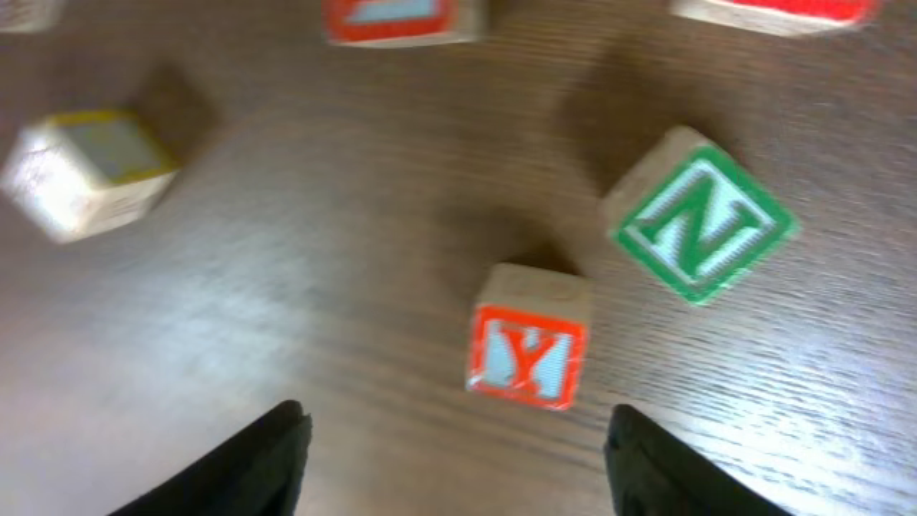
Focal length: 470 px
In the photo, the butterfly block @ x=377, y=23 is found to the left of the gripper.
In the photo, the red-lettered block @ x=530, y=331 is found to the right of the gripper.
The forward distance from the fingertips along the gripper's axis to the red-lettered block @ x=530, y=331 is 3.5 centimeters.
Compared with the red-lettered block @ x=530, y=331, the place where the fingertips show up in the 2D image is lower.
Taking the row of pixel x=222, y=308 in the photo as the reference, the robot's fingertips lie below it.
